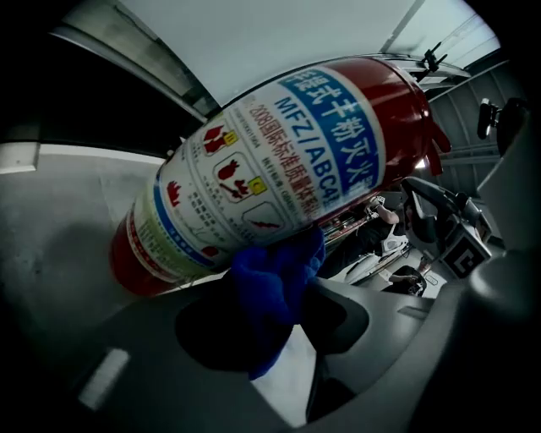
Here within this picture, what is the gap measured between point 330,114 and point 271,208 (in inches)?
1.92

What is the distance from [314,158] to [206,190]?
0.164 feet

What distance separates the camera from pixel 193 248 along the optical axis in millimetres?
68

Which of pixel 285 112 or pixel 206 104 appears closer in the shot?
pixel 285 112

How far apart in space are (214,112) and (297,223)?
377mm

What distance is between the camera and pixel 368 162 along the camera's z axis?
51mm

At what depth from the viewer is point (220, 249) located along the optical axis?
7.2 centimetres

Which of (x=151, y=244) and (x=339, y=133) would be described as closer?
(x=339, y=133)

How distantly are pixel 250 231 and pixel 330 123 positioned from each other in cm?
6.4

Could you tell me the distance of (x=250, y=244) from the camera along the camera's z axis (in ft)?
0.251

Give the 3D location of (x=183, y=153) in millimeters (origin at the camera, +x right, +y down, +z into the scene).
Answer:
(-48, -35, 59)

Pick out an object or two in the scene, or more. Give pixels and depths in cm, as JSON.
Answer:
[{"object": "blue cloth", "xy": [272, 292], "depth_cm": 6.8}]

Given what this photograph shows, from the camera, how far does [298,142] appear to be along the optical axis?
4.7 centimetres

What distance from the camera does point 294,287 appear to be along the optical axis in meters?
0.075

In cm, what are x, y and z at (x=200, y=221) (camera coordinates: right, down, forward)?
(-3.5, 0.3, 6.1)

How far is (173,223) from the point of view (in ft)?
0.203

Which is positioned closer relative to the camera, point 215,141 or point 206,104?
point 215,141

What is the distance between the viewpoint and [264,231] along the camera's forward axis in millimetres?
75
